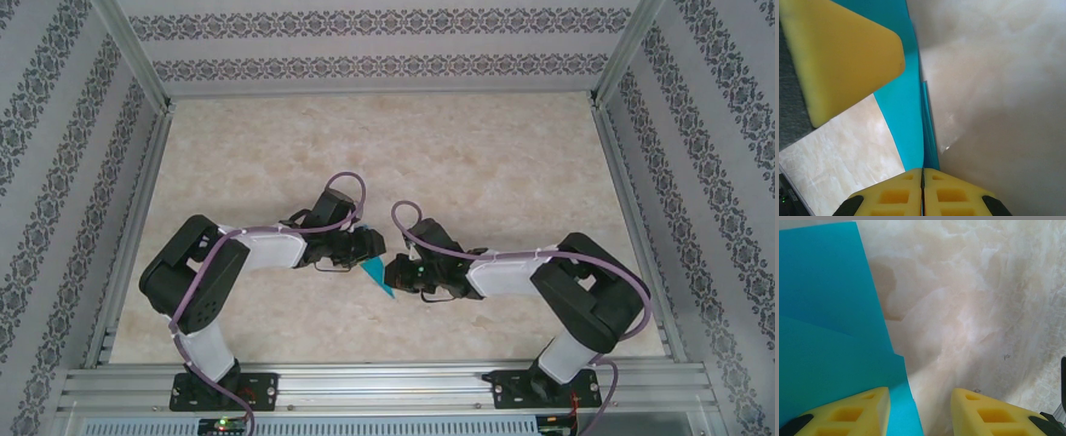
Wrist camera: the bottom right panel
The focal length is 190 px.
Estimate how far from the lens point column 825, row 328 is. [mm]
The camera is 65 mm from point column 825, row 328.
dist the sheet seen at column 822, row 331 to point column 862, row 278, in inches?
Roughly 1.0 in in a straight line.
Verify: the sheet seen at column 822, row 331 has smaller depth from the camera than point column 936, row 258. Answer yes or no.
Yes
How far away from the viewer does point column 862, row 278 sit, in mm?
That's 72 mm.
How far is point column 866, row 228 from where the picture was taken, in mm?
Roughly 71 mm from the viewpoint.
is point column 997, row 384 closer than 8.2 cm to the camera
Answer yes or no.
No
